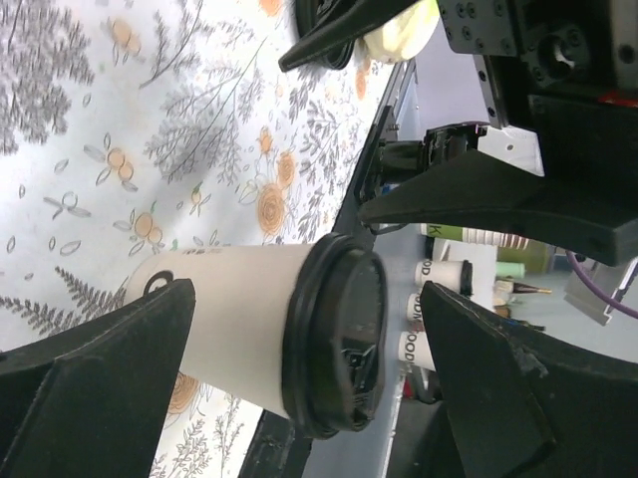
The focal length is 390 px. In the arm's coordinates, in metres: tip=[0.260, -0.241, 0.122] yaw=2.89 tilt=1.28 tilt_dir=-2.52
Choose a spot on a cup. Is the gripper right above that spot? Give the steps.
Cup: pixel (240, 329)
Spot straight below the gripper: (307, 289)
Error right in the picture ~ -0.009 m
Error up in the picture ~ -0.016 m
Picture right, in the arm's axes = (cos(yaw), sin(yaw)) = (cos(2.89), sin(2.89)) = (-0.969, 0.249)
Picture up, in the arm's axes = (-sin(yaw), cos(yaw)) = (-0.249, -0.969)
Move = error right * picture right + error up * picture up = -0.009 * (-0.969, 0.249) + (-0.016) * (-0.249, -0.969) = (0.013, 0.013) m
New position = tip + move = (0.260, -0.241) + (0.013, 0.013) = (0.273, -0.228) m
Length of the move = sqrt(0.013**2 + 0.013**2) = 0.018 m
Lined up (within 0.02 m)? 0.018 < 0.02, so yes
